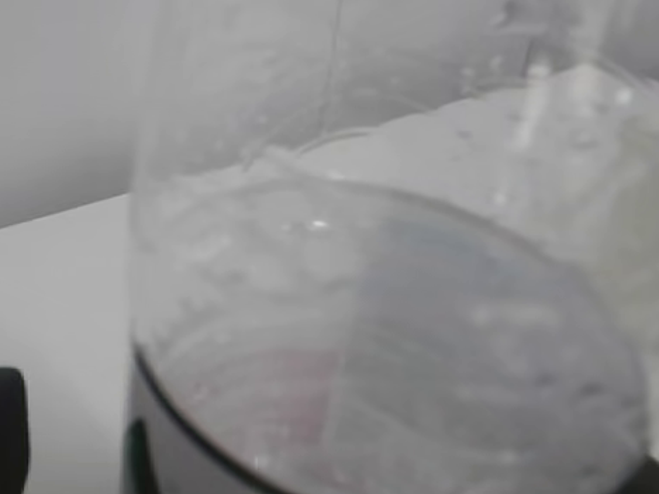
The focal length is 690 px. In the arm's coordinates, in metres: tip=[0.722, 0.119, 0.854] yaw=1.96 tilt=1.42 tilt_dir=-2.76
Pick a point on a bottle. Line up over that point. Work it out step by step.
Bottle: pixel (372, 258)
Where the gripper would land: below the image
Gap right in the image ~ 0.057 m
Gap up in the image ~ 0.199 m
Image right, in the arm's axes = (cos(yaw), sin(yaw)) = (cos(1.96), sin(1.96)) = (-0.379, 0.925)
Image up, in the arm's axes = (-sin(yaw), cos(yaw)) = (-0.925, -0.379)
Move = gap right * image right + gap up * image up = 0.057 * (-0.379, 0.925) + 0.199 * (-0.925, -0.379) = (-0.206, -0.023) m
Goal = tip + move = (0.722, 0.119) + (-0.206, -0.023) = (0.516, 0.096) m
Distance to move = sqrt((-0.206)**2 + (-0.023)**2) = 0.207 m
Lined up before the move (within 0.02 m)? 0.207 >= 0.02, so no
